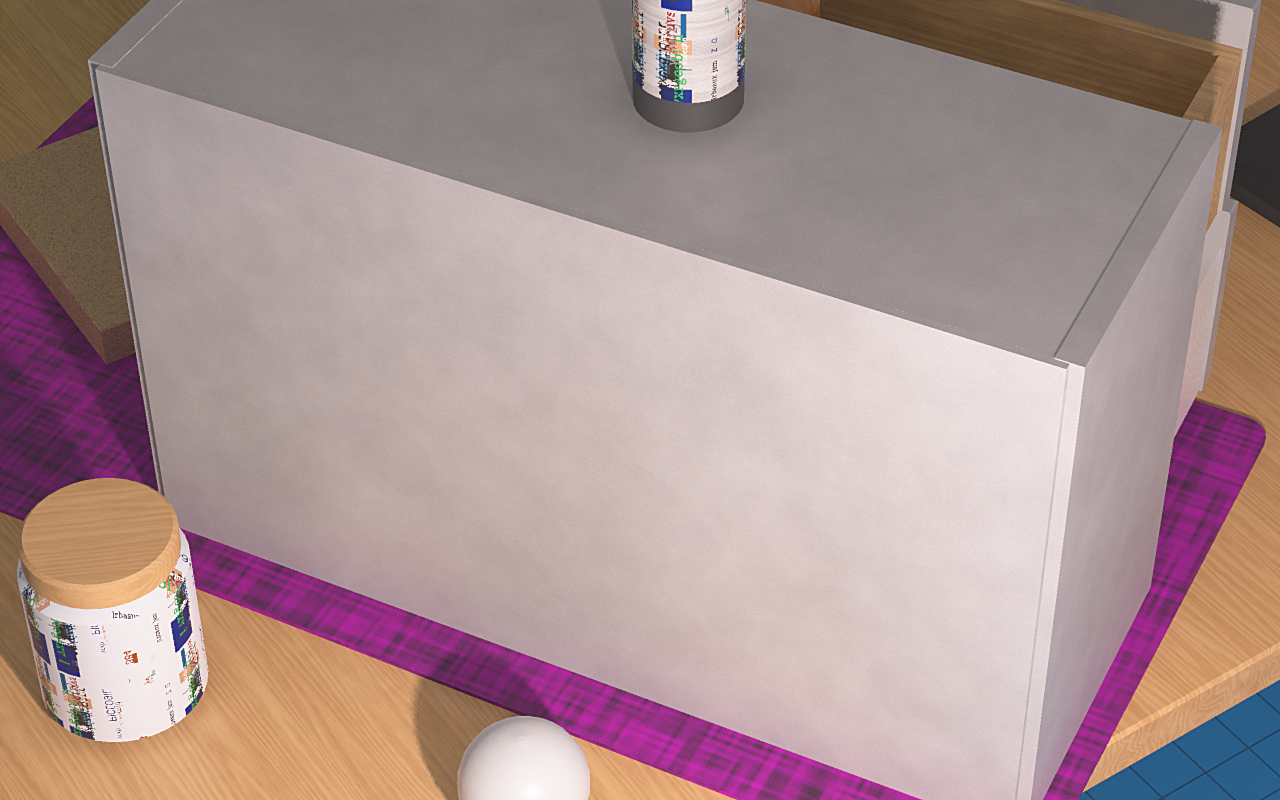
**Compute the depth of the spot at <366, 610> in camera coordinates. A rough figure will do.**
1.4 meters from the camera.

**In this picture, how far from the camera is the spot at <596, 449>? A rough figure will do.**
1.2 meters.

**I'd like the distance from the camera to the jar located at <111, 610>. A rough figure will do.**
It's about 1.3 meters away.

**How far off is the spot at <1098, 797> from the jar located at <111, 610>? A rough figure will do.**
1.0 meters

